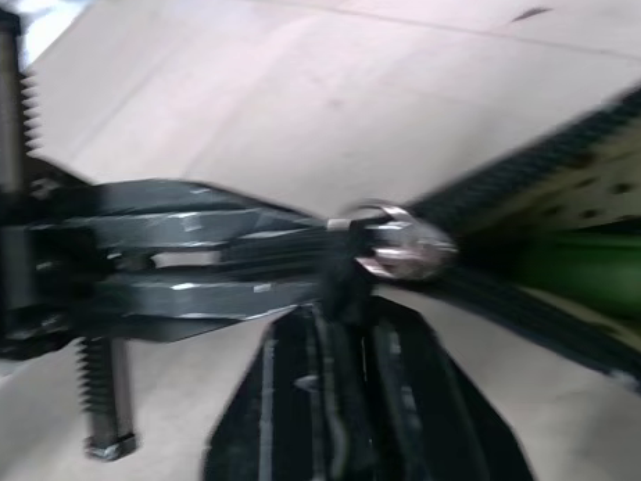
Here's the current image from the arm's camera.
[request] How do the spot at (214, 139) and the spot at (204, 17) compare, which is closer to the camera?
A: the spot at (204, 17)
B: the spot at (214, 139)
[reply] B: the spot at (214, 139)
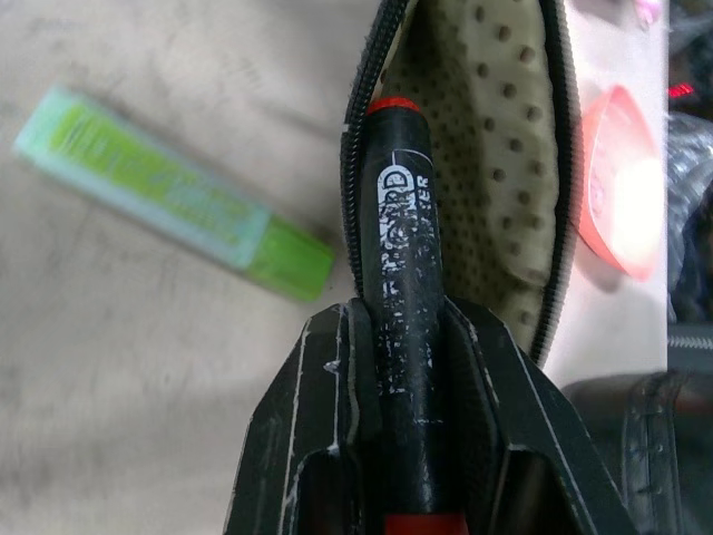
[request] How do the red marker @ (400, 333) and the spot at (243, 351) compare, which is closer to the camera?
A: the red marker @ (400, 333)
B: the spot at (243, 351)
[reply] A: the red marker @ (400, 333)
